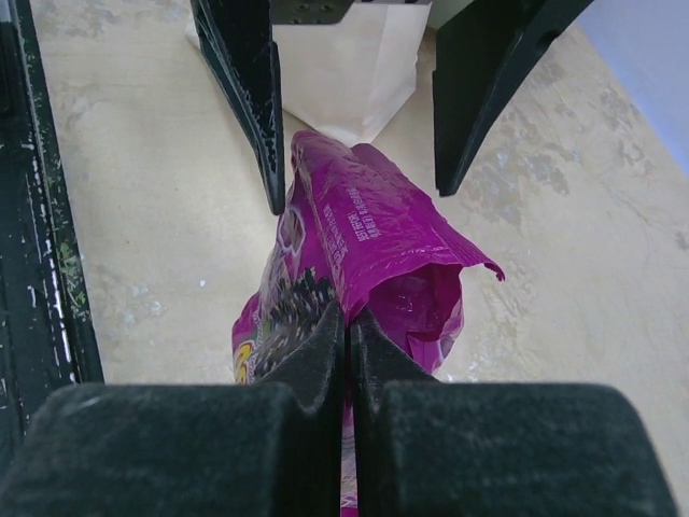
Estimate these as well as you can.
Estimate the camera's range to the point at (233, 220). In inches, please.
16.6 inches, roughly.
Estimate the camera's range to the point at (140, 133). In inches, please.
17.4 inches, roughly.
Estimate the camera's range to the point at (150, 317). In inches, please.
14.8 inches, roughly.
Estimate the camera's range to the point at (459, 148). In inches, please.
7.3 inches, roughly.
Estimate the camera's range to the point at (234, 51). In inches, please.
4.9 inches, roughly.
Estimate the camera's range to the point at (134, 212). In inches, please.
16.1 inches, roughly.
